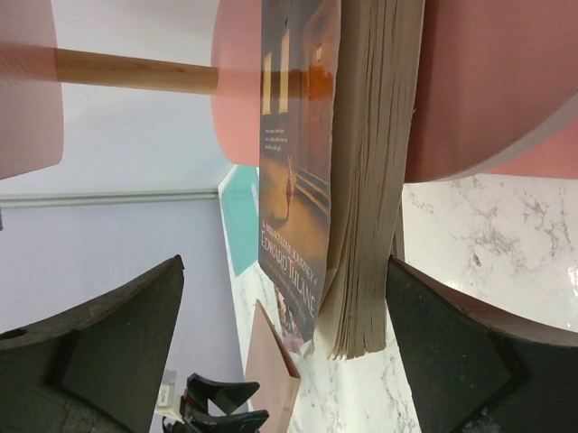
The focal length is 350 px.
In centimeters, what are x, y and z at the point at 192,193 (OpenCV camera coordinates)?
(-29.8, -7.6, 111.2)

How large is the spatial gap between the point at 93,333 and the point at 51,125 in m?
0.27

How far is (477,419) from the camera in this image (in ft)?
0.26

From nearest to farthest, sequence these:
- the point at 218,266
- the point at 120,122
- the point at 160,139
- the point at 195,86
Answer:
the point at 195,86
the point at 120,122
the point at 160,139
the point at 218,266

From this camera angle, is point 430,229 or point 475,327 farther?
point 430,229

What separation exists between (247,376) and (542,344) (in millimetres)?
999

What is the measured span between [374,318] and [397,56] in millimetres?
104

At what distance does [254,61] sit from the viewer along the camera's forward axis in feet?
0.93

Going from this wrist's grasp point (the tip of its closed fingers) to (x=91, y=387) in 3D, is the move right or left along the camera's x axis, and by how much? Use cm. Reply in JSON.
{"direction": "left", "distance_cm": 4.3}

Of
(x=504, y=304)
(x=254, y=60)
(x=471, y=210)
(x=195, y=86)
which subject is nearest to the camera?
(x=254, y=60)

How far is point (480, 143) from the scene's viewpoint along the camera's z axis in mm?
120

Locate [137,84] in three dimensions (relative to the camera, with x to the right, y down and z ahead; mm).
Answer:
(-151, -135, 354)

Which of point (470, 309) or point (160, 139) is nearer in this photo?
point (470, 309)

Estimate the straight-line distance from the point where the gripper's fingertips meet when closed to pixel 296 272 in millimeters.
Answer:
26

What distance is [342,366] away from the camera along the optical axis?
0.54m

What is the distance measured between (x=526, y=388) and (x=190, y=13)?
1.601ft

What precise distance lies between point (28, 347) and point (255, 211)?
30.66 inches

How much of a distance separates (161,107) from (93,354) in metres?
0.61

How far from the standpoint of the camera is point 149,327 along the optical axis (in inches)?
4.43

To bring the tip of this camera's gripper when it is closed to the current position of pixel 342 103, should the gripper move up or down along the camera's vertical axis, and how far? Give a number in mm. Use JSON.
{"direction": "up", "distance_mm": 63}

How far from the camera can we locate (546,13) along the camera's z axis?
9.9 centimetres

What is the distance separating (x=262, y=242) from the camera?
23.2 cm

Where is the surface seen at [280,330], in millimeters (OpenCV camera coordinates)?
(-15, 242, 753)

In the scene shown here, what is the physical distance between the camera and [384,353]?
46.2 centimetres

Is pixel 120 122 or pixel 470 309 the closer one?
pixel 470 309

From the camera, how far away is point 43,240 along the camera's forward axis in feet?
3.04

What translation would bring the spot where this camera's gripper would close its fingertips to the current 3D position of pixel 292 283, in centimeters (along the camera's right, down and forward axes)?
(0.4, 1.3, 3.1)
